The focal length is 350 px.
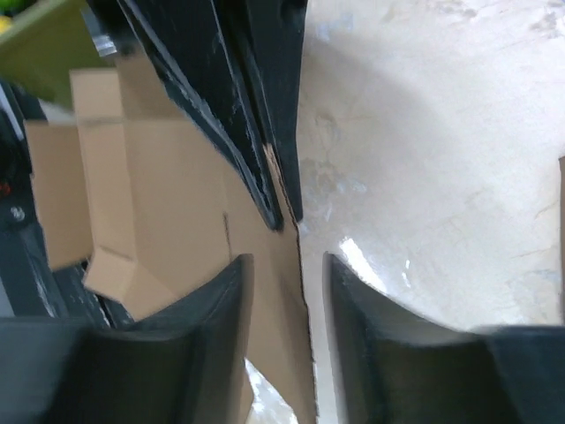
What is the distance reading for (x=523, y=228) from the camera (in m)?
0.41

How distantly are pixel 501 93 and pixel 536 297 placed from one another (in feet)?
0.85

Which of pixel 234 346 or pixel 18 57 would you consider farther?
pixel 18 57

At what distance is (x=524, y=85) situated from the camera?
0.45m

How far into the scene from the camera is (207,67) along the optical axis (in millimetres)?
104

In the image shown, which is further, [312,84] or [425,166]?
[312,84]

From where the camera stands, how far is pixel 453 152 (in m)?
0.44

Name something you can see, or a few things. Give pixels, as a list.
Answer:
- sheet (176, 194)

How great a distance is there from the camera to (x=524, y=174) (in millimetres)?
427

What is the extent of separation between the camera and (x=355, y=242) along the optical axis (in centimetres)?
43.5

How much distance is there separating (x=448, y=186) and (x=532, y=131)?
130 mm

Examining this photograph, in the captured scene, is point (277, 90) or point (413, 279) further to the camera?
point (413, 279)

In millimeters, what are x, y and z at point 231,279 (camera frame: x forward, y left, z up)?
(109, 18, -20)

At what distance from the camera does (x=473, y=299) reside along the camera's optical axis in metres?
0.41

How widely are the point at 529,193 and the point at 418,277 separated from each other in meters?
0.17

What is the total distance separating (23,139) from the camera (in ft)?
1.70

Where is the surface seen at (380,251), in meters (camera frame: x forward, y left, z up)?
(0.430, -0.112, -0.042)

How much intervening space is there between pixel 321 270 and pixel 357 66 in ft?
0.93
